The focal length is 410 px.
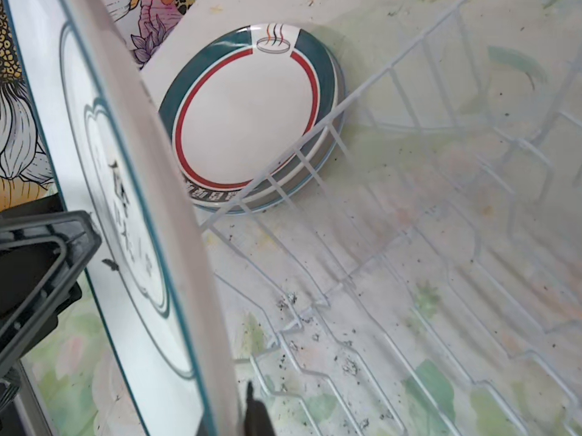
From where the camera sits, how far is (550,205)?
321 mm

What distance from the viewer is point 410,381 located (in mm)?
311

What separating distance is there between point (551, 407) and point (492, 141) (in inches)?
7.01

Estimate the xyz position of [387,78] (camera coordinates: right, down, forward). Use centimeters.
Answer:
(8.9, -12.6, 40.1)

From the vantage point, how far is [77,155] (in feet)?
0.470

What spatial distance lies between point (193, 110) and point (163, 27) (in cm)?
24.3

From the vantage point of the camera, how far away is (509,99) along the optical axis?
35.6 centimetres

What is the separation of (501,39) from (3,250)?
40.4 centimetres

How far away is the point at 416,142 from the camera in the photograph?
0.370 metres

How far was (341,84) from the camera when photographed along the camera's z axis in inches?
15.27

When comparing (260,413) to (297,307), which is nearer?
(260,413)

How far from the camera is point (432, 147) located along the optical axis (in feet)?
1.191

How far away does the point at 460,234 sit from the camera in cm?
33.3

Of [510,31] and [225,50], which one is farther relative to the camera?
[225,50]

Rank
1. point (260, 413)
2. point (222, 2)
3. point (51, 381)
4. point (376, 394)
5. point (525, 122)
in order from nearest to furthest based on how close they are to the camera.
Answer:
point (260, 413) → point (376, 394) → point (525, 122) → point (51, 381) → point (222, 2)

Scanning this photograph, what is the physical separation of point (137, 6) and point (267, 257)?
41.4 cm

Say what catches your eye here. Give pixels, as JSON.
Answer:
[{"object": "white wire dish rack", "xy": [546, 184]}, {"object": "white teal-rimmed plate", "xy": [104, 120]}]

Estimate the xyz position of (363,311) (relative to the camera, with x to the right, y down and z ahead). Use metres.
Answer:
(0.053, 0.068, 0.336)
